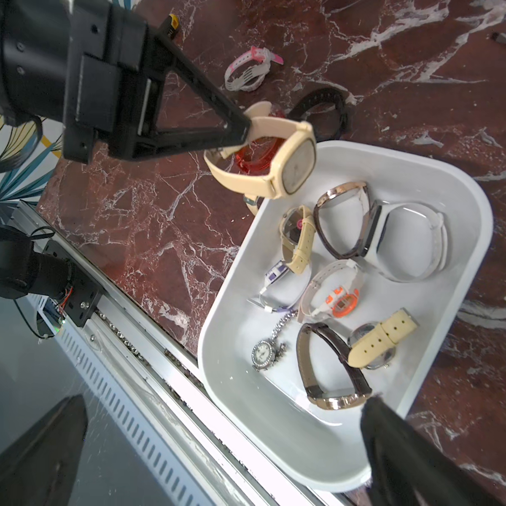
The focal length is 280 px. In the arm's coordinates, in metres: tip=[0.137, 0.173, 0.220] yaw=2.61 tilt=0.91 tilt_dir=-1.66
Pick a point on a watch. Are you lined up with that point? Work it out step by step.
Watch: pixel (324, 399)
Spot straight below the gripper: (324, 375)
Error right in the image ≈ 0.002 m
Error up in the image ≈ -0.016 m
Image right, in the arm's axes = (cos(yaw), sin(yaw)) = (cos(2.61), sin(2.61)) = (-0.862, 0.507)
Image up, in the arm's axes = (-sin(yaw), cos(yaw)) = (-0.507, -0.862)
Move = error right × image right + error up × image up = 0.002 × (-0.862, 0.507) + (-0.016) × (-0.507, -0.862) = (0.006, 0.015) m
New position = tip + move = (0.137, 0.173) + (0.006, 0.015) = (0.143, 0.188) m
Length of the move = √(0.006² + 0.015²) = 0.016 m
Lined up (within 0.02 m)? 0.016 < 0.02, so yes
